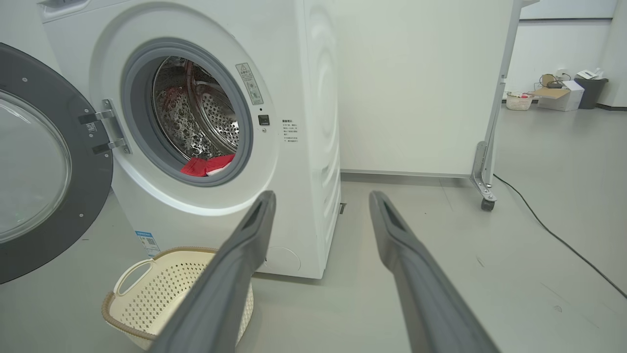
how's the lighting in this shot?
it's bright and fairly even, with a slightly washed-out look.
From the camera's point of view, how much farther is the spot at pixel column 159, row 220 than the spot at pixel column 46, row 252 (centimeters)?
18.3 cm
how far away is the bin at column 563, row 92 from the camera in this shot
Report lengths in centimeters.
175.3 cm
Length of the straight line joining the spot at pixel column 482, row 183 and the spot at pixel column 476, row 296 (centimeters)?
51.3 cm
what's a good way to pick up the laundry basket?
grip it by its handle or rim
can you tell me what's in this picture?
a gripper reaches toward an open white front-loading washing machine with red fabric at its opening and a cream basket on the floor below.
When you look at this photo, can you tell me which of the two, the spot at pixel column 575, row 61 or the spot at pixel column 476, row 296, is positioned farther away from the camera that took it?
The spot at pixel column 575, row 61
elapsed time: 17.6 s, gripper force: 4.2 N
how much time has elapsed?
17.6 s
